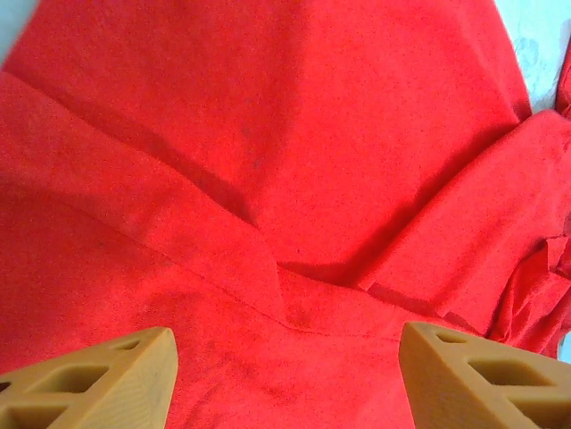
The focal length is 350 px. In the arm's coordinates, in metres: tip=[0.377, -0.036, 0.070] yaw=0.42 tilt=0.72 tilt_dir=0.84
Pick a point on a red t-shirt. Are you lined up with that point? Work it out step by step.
Red t-shirt: at (282, 180)
Going straight down, the gripper lands at: (204, 284)
Gap right in the picture: about 0.038 m
Gap up in the picture: about 0.037 m
Picture right, in the arm's axes = (cos(yaw), sin(yaw)) = (cos(0.42), sin(0.42)) = (0.913, 0.408)
Picture up, in the arm's axes = (-sin(yaw), cos(yaw)) = (-0.408, 0.913)
Move = gap right * picture right + gap up * picture up = 0.038 * (0.913, 0.408) + 0.037 * (-0.408, 0.913) = (0.020, 0.049) m
Target = tip + move = (0.377, -0.036) + (0.020, 0.049) = (0.397, 0.013) m
Length of the move = sqrt(0.020^2 + 0.049^2) = 0.053 m
Lined up (within 0.02 m)? 0.053 >= 0.02, so no
